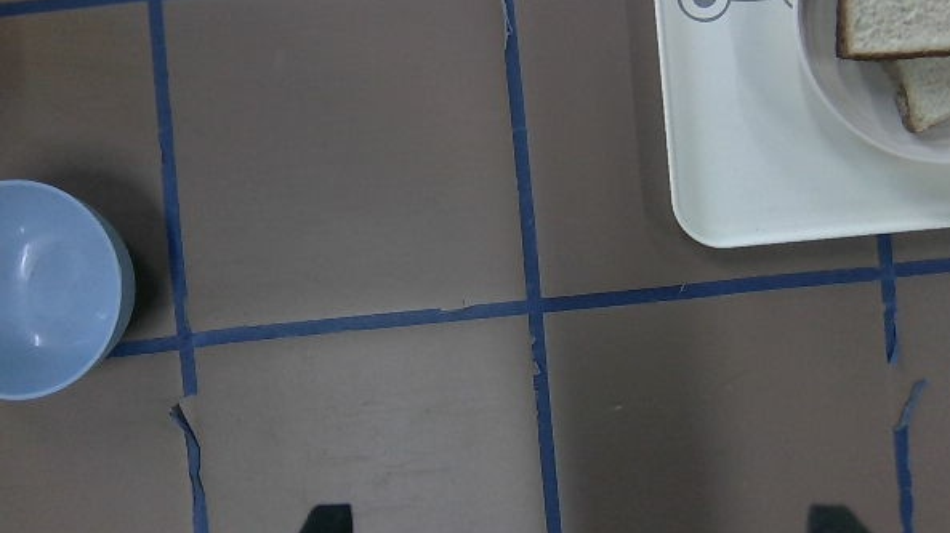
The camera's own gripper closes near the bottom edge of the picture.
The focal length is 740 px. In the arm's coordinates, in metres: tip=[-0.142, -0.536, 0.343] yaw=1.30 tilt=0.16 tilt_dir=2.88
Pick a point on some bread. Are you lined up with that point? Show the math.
Bread: pixel (937, 87)
Spot straight below the gripper: (541, 363)
Gap right in the picture ~ 0.263 m
Gap up in the picture ~ 0.176 m
Picture right, in the arm's axes = (cos(yaw), sin(yaw)) = (cos(1.30), sin(1.30)) = (0.267, 0.964)
Picture up, in the arm's axes = (-sin(yaw), cos(yaw)) = (-0.964, 0.267)
Move = gap right * picture right + gap up * picture up = 0.263 * (0.267, 0.964) + 0.176 * (-0.964, 0.267) = (-0.099, 0.301) m
Goal = tip + move = (-0.142, -0.536) + (-0.099, 0.301) = (-0.241, -0.235) m
Length of the move = sqrt((-0.099)**2 + 0.301**2) = 0.317 m
Lined up (within 0.02 m)? 0.317 >= 0.02, so no
